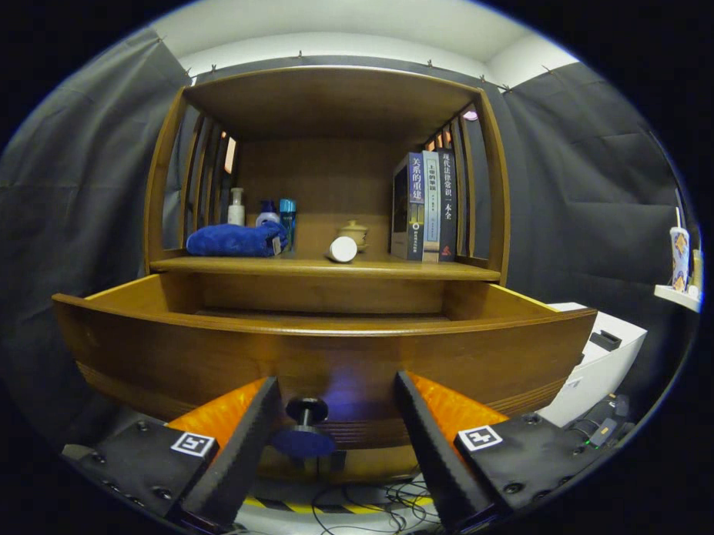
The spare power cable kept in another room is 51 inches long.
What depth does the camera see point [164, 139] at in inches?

10.5 inches.

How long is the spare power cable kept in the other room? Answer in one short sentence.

The spare power cable is 51 inches long.

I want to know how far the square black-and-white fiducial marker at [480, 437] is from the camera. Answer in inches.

2.5 inches.

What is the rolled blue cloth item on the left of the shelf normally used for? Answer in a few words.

Drying things

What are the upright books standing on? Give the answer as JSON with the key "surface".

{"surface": "wooden shelf"}

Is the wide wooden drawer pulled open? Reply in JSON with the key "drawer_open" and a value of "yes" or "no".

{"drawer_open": "yes"}

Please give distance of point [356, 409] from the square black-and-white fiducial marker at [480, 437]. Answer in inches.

4.2 inches.

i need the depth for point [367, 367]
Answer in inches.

5.8 inches.

